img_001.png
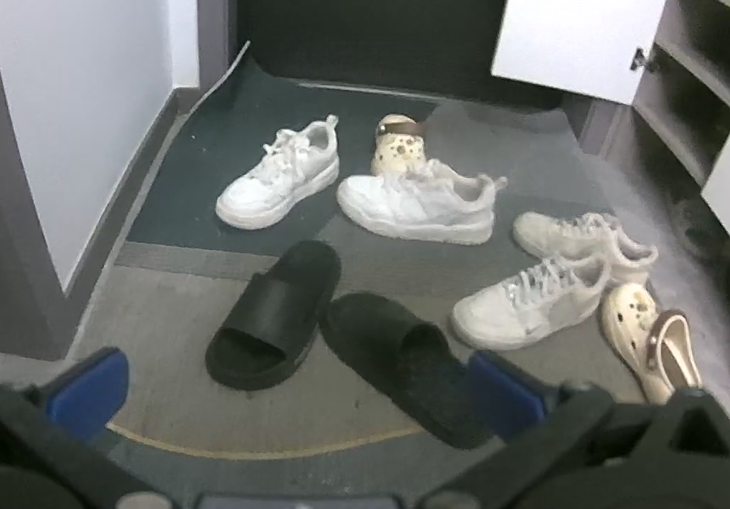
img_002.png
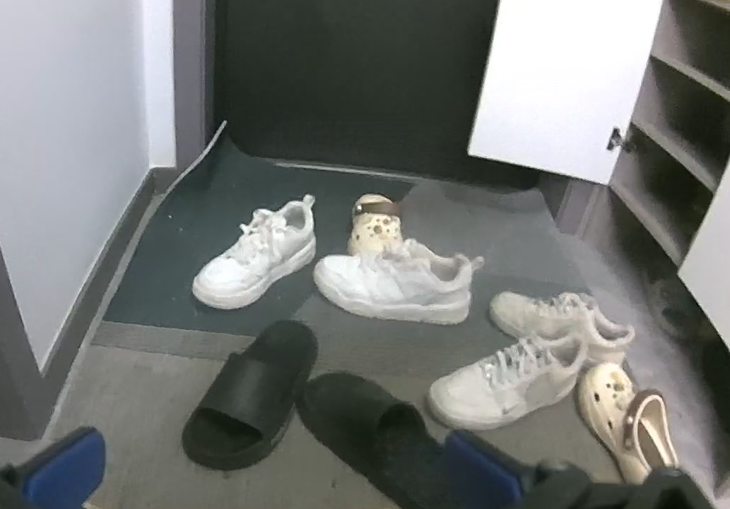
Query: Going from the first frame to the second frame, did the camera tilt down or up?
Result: up
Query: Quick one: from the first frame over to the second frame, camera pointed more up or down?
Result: up
